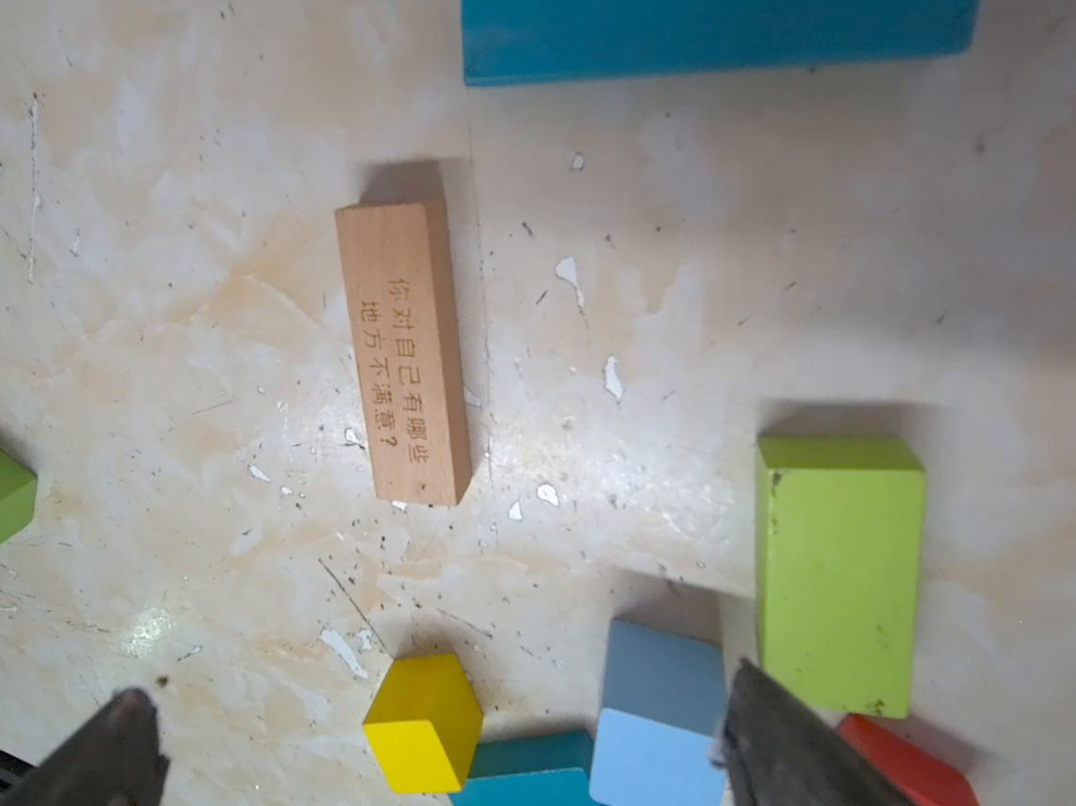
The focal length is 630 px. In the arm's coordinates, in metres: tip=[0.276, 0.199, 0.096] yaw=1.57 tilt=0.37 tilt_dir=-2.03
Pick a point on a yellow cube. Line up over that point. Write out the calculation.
Yellow cube: pixel (424, 721)
Going straight down, the gripper lands at: (556, 470)
Gap right in the picture: about -0.030 m
Gap up in the picture: about -0.069 m
Picture right, in the arm's axes = (cos(yaw), sin(yaw)) = (cos(1.57), sin(1.57)) = (0.001, 1.000)
Picture up, in the arm's axes = (-sin(yaw), cos(yaw)) = (-1.000, 0.001)
Move = gap right * picture right + gap up * picture up = -0.030 * (0.001, 1.000) + (-0.069) * (-1.000, 0.001) = (0.069, -0.030) m
New position = tip + move = (0.276, 0.199) + (0.069, -0.030) = (0.345, 0.169) m
Distance to move = sqrt(0.069^2 + (-0.030)^2) = 0.075 m
Lined up to begin with (within 0.02 m)? 0.075 >= 0.02, so no
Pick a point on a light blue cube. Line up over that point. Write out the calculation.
Light blue cube: pixel (655, 775)
Going straight down, the gripper lands at: (556, 470)
Gap right in the picture: about 0.033 m
Gap up in the picture: about -0.059 m
Picture right, in the arm's axes = (cos(yaw), sin(yaw)) = (cos(1.57), sin(1.57)) = (0.001, 1.000)
Picture up, in the arm's axes = (-sin(yaw), cos(yaw)) = (-1.000, 0.001)
Move = gap right * picture right + gap up * picture up = 0.033 * (0.001, 1.000) + (-0.059) * (-1.000, 0.001) = (0.059, 0.033) m
New position = tip + move = (0.276, 0.199) + (0.059, 0.033) = (0.335, 0.232) m
Distance to move = sqrt(0.059^2 + 0.033^2) = 0.068 m
Lined up to begin with (within 0.02 m)? 0.068 >= 0.02, so no
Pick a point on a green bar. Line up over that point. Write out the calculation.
Green bar: pixel (842, 491)
Going straight down, the gripper lands at: (556, 470)
Gap right in the picture: about 0.064 m
Gap up in the picture: about 0.013 m (as if seen from straight overhead; perspective puts the point's pixel below the landing spot)
Picture right, in the arm's axes = (cos(yaw), sin(yaw)) = (cos(1.57), sin(1.57)) = (0.001, 1.000)
Picture up, in the arm's axes = (-sin(yaw), cos(yaw)) = (-1.000, 0.001)
Move = gap right * picture right + gap up * picture up = 0.064 * (0.001, 1.000) + 0.013 * (-1.000, 0.001) = (-0.013, 0.064) m
New position = tip + move = (0.276, 0.199) + (-0.013, 0.064) = (0.263, 0.263) m
Distance to move = sqrt((-0.013)^2 + 0.064^2) = 0.065 m
Lined up to begin with (within 0.02 m)? 0.065 >= 0.02, so no
